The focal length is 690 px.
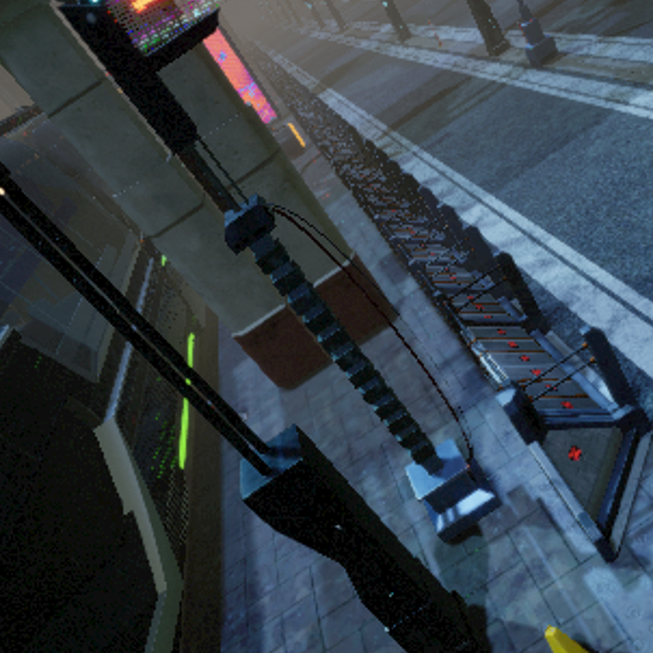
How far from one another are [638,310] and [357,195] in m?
6.98

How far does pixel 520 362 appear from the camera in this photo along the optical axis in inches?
283

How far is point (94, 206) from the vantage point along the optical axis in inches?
593

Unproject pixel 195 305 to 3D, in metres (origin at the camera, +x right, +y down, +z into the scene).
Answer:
(-2.75, -0.36, 16.65)

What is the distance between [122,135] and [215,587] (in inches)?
240

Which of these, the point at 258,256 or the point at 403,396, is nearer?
the point at 258,256

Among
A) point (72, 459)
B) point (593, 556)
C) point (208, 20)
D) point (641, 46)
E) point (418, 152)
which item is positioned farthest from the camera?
point (418, 152)

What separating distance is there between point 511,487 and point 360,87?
2495 centimetres

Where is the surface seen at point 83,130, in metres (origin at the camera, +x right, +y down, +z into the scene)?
(-2.84, -2.32, 9.66)

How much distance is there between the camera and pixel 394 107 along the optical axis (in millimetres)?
22920

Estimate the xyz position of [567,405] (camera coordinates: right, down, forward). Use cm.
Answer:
(231, 76, 626)

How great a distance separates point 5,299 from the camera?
961 cm

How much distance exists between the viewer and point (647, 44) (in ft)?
46.8

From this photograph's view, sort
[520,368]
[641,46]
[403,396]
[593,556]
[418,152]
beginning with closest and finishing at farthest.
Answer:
[593,556]
[520,368]
[403,396]
[641,46]
[418,152]

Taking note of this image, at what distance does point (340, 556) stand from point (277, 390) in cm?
698

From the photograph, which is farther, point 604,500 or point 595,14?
point 595,14

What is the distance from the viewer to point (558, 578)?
17.8 feet

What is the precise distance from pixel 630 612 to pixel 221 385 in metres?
9.37

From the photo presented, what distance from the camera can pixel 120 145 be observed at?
976 centimetres

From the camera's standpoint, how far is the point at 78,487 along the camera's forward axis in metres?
7.82

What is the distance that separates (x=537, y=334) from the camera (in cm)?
812

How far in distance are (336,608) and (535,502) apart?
228 centimetres

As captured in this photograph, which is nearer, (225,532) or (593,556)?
(593,556)
